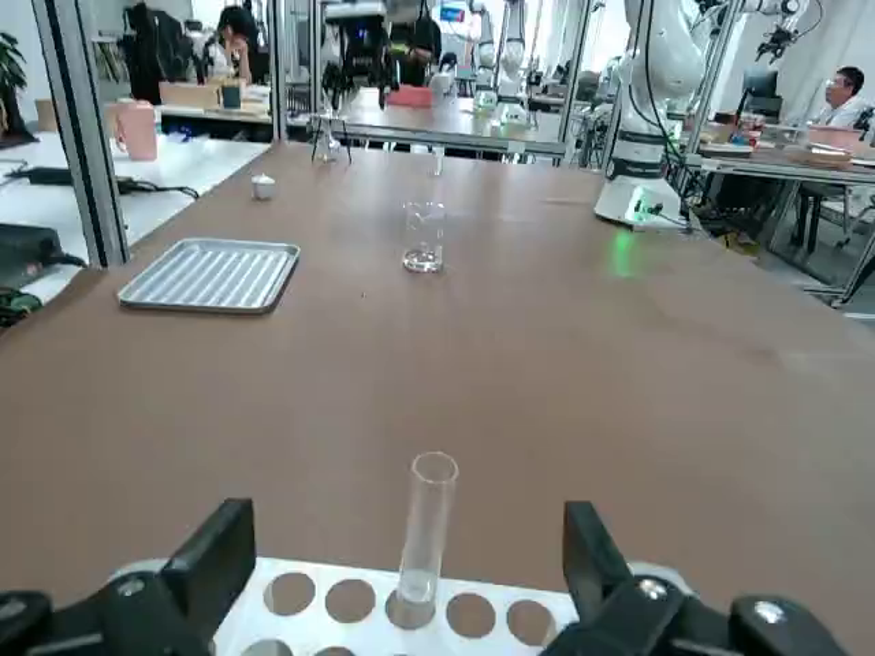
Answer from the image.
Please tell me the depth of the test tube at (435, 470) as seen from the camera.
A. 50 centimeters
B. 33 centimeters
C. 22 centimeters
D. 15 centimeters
C.
